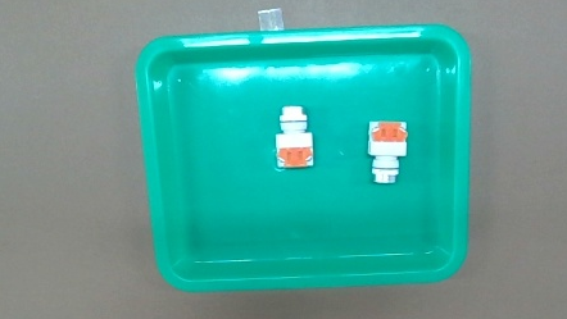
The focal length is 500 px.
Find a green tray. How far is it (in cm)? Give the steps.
Pixel: (241, 223)
Edges: (146, 165), (468, 152)
Size in pixels = sqrt((468 - 146)^2 + (165 - 152)^2) = 322 px
Physical size: about 32.8 cm
Depth = focal length * physical size / size in pixels = 500 * 32.8 / 322 = 50.9 cm
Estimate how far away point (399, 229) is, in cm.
55.3
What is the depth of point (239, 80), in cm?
51.8
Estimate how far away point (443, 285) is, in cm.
56.6
